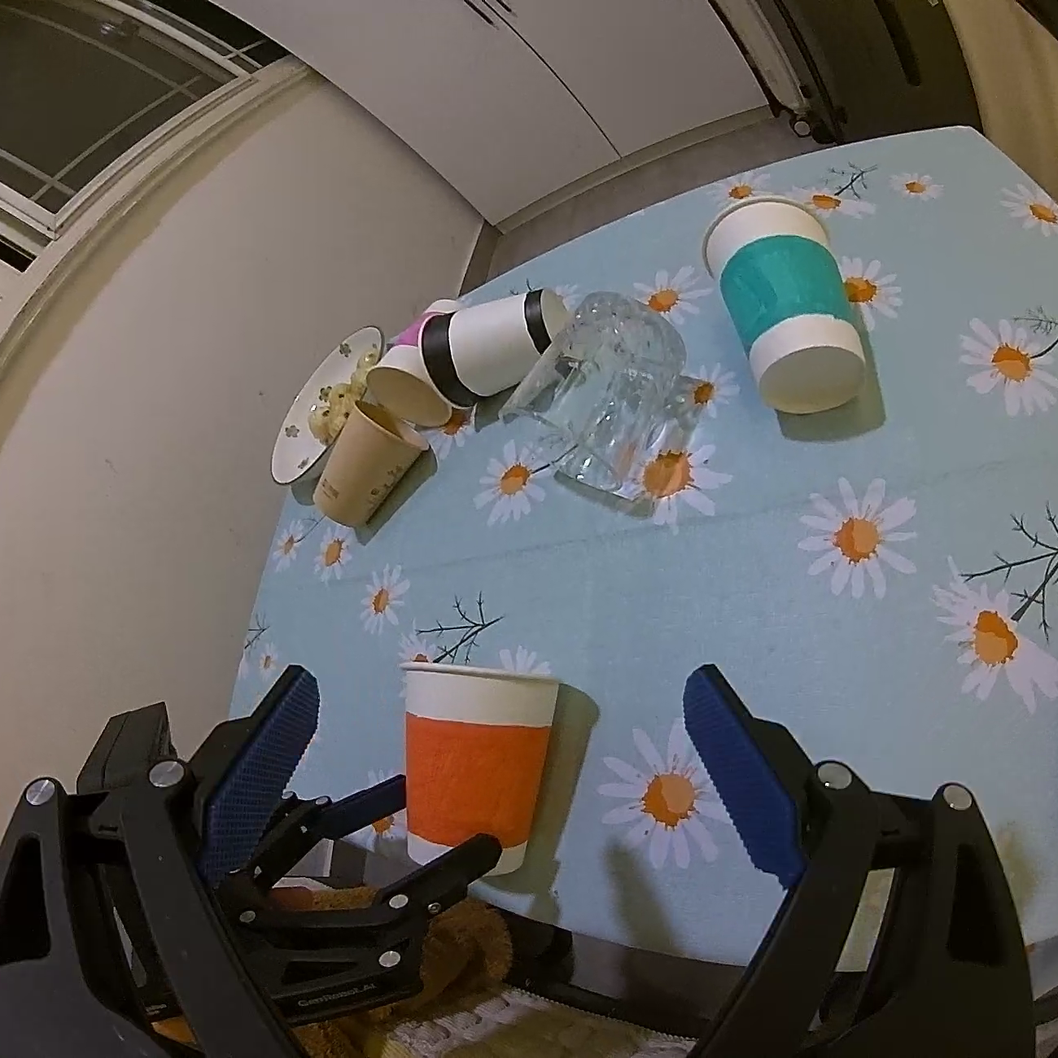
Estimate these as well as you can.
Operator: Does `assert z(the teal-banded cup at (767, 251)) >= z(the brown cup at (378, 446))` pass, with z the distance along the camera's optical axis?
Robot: no
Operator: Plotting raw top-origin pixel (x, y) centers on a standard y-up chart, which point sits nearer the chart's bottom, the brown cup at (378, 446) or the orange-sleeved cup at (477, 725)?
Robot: the brown cup
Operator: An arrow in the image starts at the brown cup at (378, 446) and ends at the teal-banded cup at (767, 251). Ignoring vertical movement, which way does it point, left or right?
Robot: right
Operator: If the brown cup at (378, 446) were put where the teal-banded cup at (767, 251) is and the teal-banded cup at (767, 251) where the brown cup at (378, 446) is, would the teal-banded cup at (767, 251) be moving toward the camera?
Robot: no
